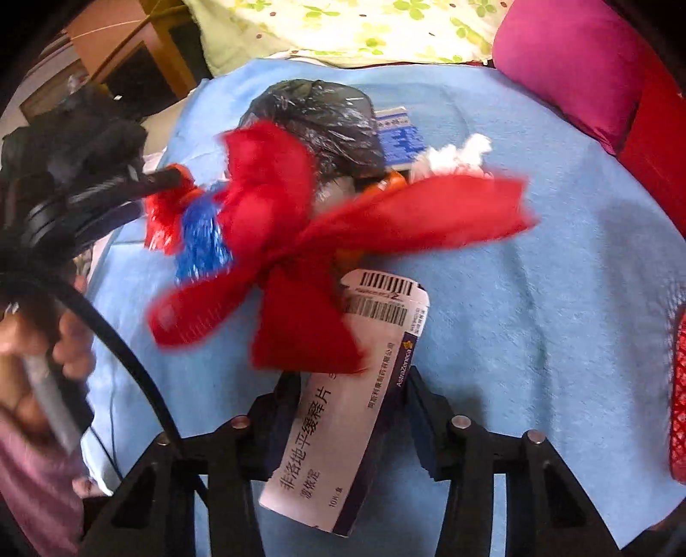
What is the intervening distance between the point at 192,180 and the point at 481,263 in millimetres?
239

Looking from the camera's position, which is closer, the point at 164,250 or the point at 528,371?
the point at 528,371

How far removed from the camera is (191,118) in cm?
36.9

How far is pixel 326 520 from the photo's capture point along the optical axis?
0.243ft

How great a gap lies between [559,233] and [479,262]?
0.241 feet

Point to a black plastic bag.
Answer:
[322, 124]

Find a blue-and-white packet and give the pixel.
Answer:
[398,137]

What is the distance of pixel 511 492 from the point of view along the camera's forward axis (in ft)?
0.174

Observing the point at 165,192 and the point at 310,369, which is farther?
the point at 165,192

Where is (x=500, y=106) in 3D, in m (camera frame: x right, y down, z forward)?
(0.195, -0.250, 0.222)

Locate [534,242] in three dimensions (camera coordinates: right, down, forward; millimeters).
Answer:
(119, -38, 135)

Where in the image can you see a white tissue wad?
(458,154)

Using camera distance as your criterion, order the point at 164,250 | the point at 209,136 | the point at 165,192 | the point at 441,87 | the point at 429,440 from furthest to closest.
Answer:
1. the point at 209,136
2. the point at 441,87
3. the point at 164,250
4. the point at 165,192
5. the point at 429,440

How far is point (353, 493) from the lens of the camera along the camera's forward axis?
79 mm

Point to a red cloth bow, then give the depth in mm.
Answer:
(299, 256), 110 mm

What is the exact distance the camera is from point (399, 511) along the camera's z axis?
9.4cm

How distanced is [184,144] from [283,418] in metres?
0.538

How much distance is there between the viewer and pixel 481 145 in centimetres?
10.2

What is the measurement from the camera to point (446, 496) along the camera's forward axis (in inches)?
3.64

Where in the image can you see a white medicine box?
(343, 411)

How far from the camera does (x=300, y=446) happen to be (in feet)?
0.293

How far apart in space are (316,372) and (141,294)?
22.2 centimetres
